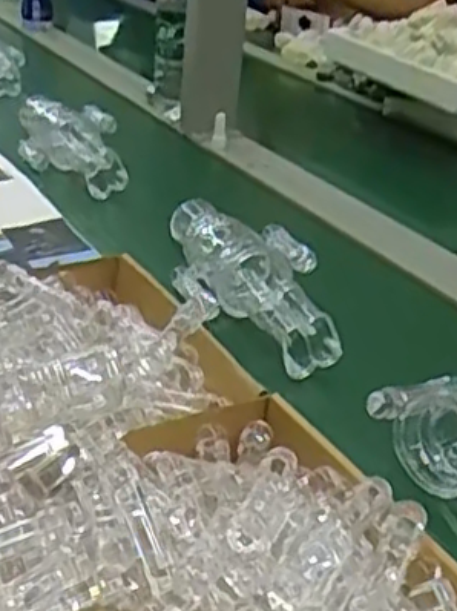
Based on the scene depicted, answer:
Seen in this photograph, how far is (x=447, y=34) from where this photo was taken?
1467mm

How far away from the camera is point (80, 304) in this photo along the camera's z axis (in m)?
0.77

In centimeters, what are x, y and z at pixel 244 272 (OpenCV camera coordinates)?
(1.5, -3.1, 87.4)

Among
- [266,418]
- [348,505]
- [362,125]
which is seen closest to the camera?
[348,505]

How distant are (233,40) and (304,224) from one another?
1.709 ft

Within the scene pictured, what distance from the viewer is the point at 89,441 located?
54.3 cm

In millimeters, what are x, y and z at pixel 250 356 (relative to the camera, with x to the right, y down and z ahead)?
(22, 53, 891)

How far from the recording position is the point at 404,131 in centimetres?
154.7

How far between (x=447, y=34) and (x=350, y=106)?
10.58 inches

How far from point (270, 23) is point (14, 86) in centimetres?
81.6

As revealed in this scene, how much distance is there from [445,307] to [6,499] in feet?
1.69

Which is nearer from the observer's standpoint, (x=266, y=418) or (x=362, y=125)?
(x=266, y=418)

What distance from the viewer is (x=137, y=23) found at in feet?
8.70

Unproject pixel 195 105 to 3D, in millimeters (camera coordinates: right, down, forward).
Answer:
(-53, -304, 1395)

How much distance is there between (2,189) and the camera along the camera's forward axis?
1.12 meters

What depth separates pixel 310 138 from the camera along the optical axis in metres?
1.80

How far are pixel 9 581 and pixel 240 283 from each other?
1.562 ft

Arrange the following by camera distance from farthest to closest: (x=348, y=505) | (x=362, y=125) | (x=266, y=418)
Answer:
(x=362, y=125) > (x=266, y=418) > (x=348, y=505)

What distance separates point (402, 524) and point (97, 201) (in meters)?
0.76

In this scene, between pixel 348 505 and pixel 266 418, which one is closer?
pixel 348 505

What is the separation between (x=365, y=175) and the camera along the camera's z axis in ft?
5.31

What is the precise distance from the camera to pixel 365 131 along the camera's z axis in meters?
1.63
